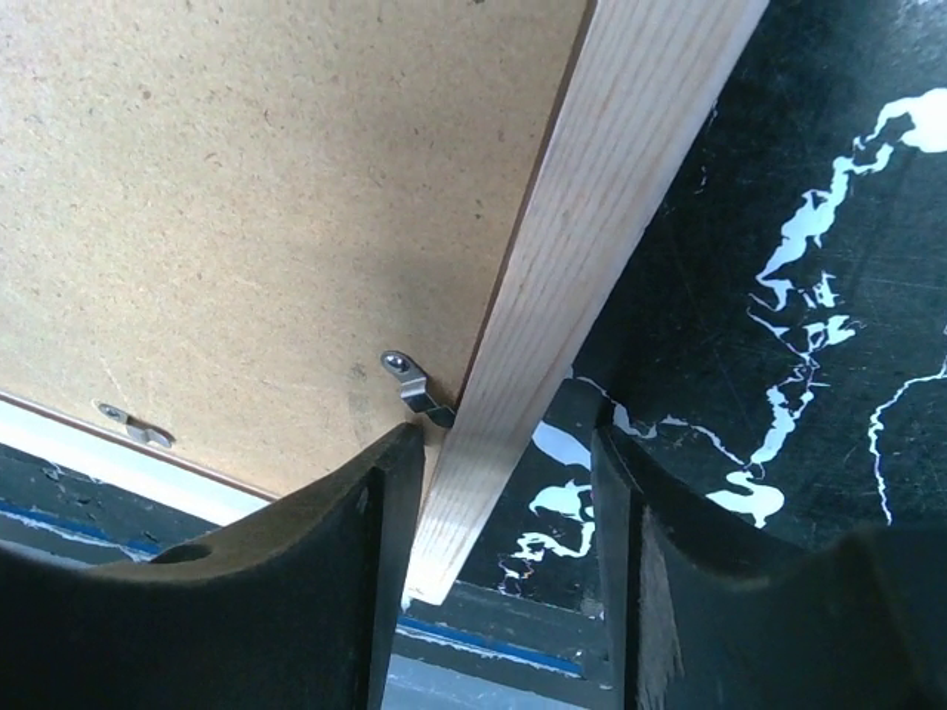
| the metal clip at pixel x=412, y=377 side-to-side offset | 0.8 inches to the left |
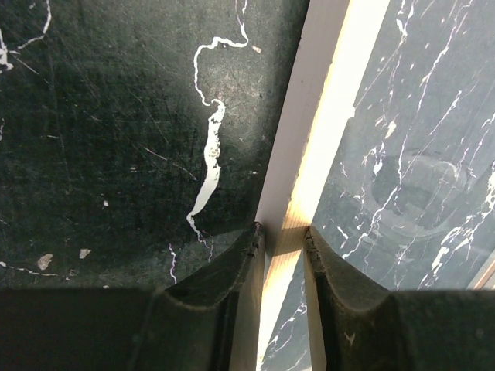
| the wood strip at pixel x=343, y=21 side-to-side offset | 0.8 inches to the right |
